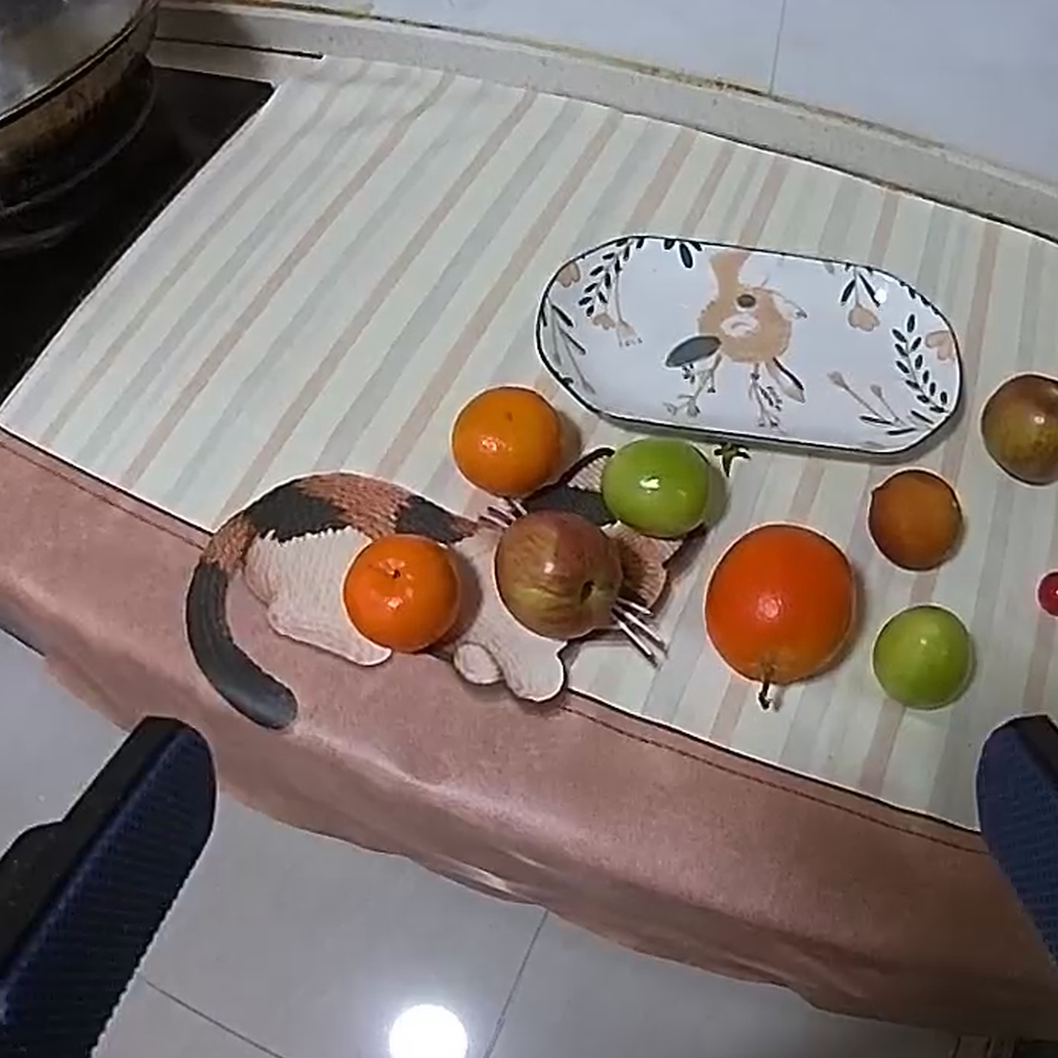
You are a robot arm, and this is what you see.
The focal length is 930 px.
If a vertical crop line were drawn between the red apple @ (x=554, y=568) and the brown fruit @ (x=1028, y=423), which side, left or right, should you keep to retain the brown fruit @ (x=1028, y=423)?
right
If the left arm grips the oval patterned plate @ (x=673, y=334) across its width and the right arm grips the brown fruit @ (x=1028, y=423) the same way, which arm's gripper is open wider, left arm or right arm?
left arm
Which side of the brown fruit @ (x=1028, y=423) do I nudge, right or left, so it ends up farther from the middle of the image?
left
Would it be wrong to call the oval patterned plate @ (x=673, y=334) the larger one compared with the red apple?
no
